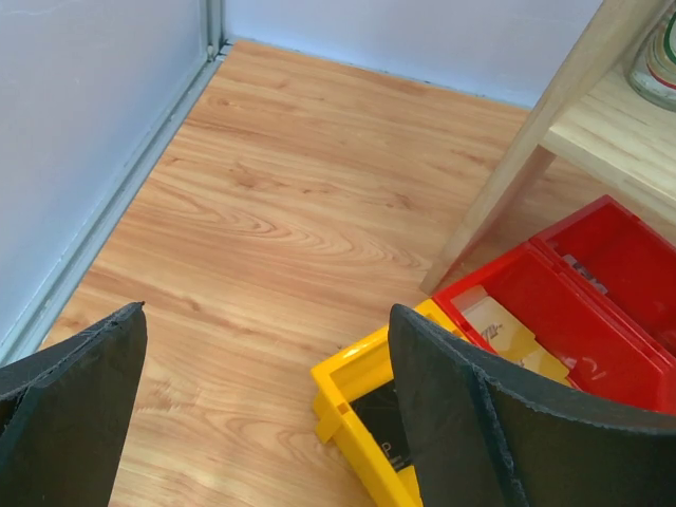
### how far ahead along the gripper direction is the yellow bin seen at 354,372
I need it in centimeters.
7.5 centimeters.

### From the wrist camera, does the yellow bin seen at 354,372 show up left or right of the gripper?
Right.

